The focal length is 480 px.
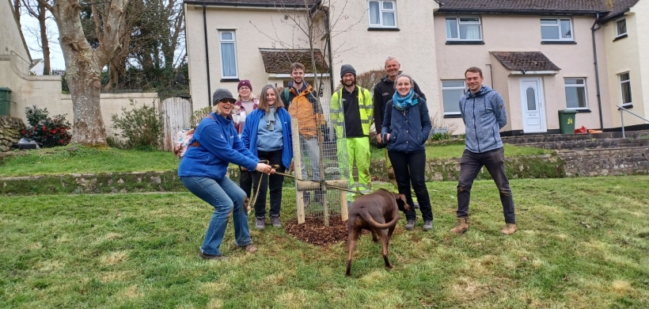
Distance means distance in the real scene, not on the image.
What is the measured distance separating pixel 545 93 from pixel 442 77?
14.7 ft

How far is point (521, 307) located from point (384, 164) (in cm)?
765

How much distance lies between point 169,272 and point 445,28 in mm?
17938

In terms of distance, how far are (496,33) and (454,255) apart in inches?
687

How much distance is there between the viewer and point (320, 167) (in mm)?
6320

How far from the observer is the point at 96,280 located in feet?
16.1

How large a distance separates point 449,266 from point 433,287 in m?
0.58

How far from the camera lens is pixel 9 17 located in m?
20.4

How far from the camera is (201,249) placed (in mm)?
5523

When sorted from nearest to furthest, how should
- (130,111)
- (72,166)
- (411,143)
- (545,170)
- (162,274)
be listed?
(162,274) → (411,143) → (72,166) → (545,170) → (130,111)

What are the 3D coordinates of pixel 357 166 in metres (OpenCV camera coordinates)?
(0.47, 0.18, 6.88)

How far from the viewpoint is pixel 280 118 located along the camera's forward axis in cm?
639

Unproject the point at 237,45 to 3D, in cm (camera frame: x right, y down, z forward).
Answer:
(-336, -418, 1828)

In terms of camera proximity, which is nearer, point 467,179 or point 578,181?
point 467,179

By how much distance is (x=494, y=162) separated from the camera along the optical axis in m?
6.12

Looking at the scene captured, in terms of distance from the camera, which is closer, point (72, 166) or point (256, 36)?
point (72, 166)

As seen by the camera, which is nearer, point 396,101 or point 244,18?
point 396,101

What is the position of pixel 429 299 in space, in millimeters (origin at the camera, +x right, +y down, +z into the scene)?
(993, 1375, 4508)

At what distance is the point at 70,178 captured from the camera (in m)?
9.48

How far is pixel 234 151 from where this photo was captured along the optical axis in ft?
17.1

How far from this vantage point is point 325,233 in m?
6.25

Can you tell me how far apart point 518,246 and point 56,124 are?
15.3m

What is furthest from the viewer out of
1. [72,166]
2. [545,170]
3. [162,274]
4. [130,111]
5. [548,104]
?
[548,104]
